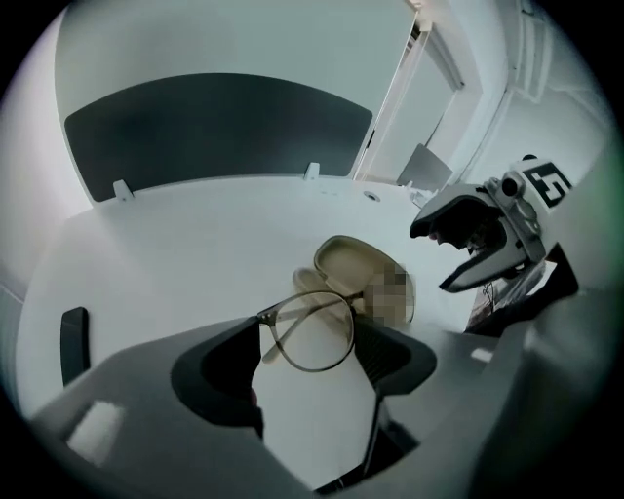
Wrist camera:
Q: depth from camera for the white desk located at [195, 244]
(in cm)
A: 19.7 cm
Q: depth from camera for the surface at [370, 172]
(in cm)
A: 88.1 cm
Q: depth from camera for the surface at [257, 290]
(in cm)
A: 18.3 cm
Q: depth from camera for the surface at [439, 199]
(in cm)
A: 11.9 cm
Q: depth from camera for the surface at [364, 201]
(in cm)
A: 44.1 cm
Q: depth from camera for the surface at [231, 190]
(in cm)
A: 30.5 cm
